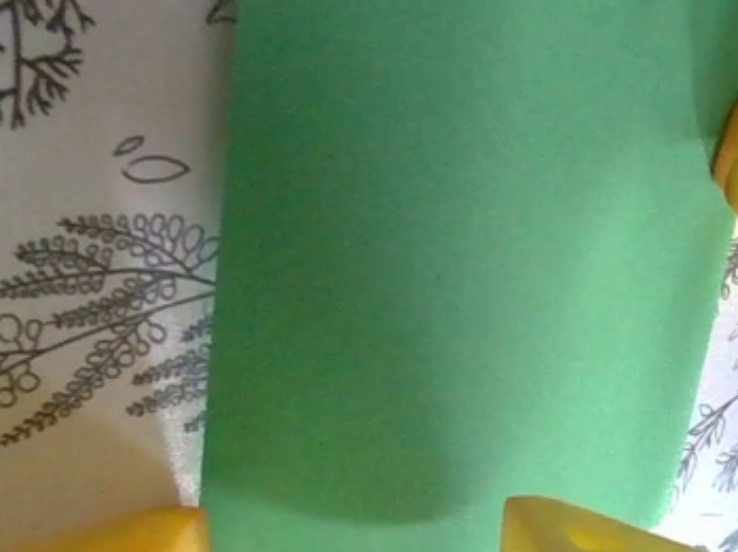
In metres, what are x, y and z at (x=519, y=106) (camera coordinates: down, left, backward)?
(-0.020, -0.017, -0.096)

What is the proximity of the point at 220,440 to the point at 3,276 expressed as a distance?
0.032 m

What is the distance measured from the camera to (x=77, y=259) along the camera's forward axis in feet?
0.240

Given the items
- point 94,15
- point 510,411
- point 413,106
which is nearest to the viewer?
point 94,15

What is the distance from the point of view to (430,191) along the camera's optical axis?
0.304 feet

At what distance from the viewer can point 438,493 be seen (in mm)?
113

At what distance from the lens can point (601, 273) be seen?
118 millimetres

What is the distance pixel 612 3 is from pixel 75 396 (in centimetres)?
7.6

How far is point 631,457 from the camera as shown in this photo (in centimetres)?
14.3

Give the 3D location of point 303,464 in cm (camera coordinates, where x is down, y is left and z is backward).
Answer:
(2.2, 0.8, -9.8)

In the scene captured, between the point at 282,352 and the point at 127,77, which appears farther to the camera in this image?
the point at 282,352

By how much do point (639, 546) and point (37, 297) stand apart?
60 mm

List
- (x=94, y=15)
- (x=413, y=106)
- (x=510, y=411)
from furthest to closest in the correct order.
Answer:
(x=510, y=411)
(x=413, y=106)
(x=94, y=15)

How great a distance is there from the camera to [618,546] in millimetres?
80

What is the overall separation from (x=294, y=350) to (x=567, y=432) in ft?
0.178

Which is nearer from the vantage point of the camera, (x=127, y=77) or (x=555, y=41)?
(x=127, y=77)

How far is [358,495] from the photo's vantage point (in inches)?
4.12

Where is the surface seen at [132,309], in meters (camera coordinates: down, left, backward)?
(0.003, 0.023, -0.079)

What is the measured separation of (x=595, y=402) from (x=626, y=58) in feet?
0.174

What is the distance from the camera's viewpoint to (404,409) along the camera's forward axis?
4.08 inches

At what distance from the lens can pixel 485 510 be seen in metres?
0.120

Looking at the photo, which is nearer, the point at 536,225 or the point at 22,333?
the point at 22,333

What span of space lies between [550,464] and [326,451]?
4.3 centimetres
